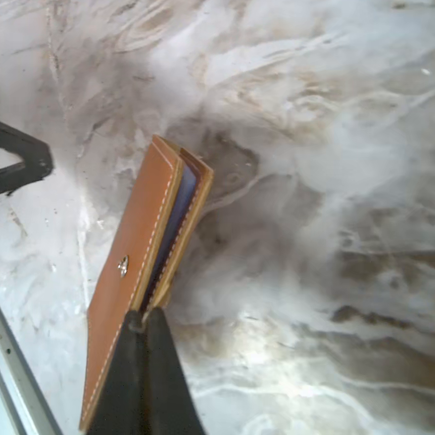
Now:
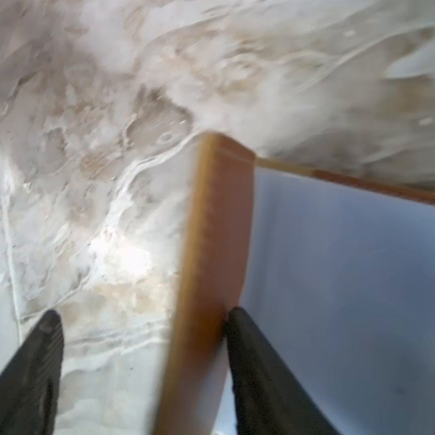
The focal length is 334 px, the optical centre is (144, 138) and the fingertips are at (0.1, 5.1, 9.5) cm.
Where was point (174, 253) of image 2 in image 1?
[244, 296]
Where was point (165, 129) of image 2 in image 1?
[231, 170]
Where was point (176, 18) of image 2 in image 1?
[239, 63]
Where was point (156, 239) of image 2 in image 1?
[225, 281]
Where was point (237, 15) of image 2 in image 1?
[301, 58]
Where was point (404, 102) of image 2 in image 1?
out of view
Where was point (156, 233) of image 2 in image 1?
[225, 275]
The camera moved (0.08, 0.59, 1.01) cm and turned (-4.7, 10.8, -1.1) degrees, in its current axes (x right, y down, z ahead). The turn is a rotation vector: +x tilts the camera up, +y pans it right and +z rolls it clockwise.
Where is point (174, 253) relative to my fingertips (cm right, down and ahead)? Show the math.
Same point in image 1: (244, 296)
Lens distortion: small
Corrected for the turn = (244, 296) rotated by (4.7, -10.8, 1.1) degrees = (174, 260)
Disparity in y = 260 - 253 = 7 px, too small to triangulate
Depth by eye ~ 15.1 cm
Right of the camera ~ 1.3 cm
Down from the camera ~ 4.9 cm
Offset = (right, down, depth) - fingertips = (1.3, 4.9, 15.1) - (0.1, 5.1, 9.5) = (1.2, -0.2, 5.6) cm
Between the fingers? no
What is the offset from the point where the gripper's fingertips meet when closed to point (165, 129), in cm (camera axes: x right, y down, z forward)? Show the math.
Same point in image 1: (231, 170)
Lens distortion: small, but non-square pixels can throw off triangulation
Depth by eye ~ 16.1 cm
Right of the camera = (x - centre x) * depth / focal length = (165 - 144) * 16.1 / 334 = 1.0 cm
Down from the camera = (y - centre y) * depth / focal length = (129 - 138) * 16.1 / 334 = -0.4 cm
Offset = (right, down, depth) - fingertips = (1.0, -0.4, 16.1) - (0.1, 5.1, 9.5) = (0.9, -5.5, 6.6) cm
Between the fingers? no
